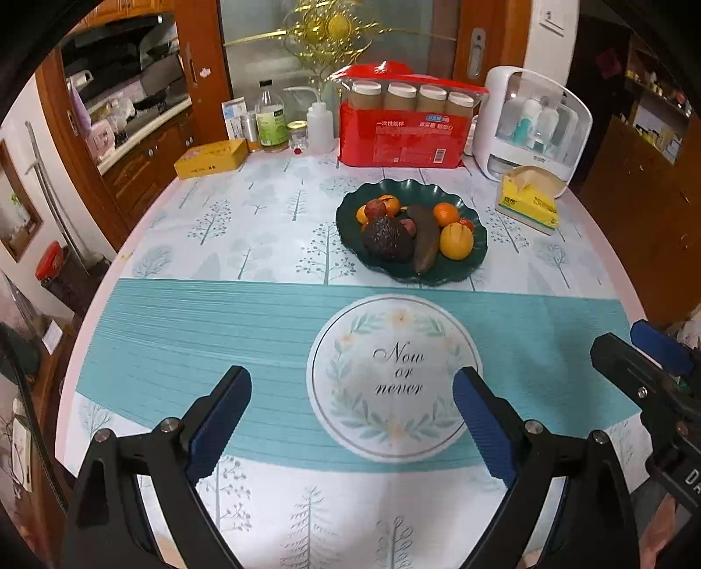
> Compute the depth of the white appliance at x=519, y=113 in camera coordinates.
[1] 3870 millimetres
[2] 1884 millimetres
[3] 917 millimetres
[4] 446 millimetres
4
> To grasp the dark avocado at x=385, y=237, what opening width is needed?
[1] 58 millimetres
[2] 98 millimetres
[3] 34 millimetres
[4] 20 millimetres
1
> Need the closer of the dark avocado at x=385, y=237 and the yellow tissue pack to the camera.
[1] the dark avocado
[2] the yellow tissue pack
1
